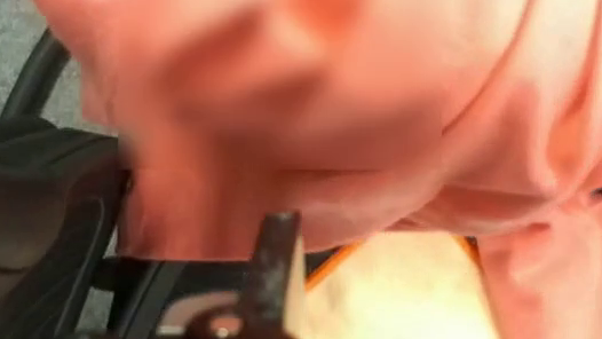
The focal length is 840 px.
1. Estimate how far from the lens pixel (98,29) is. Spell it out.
nineteen centimetres
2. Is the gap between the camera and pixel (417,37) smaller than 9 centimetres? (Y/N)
N
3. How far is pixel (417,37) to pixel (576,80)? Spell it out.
four centimetres
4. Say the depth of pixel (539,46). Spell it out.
seventeen centimetres
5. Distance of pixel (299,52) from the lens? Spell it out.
eighteen centimetres
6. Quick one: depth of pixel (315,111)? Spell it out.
nineteen centimetres
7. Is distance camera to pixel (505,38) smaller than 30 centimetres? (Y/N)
Y
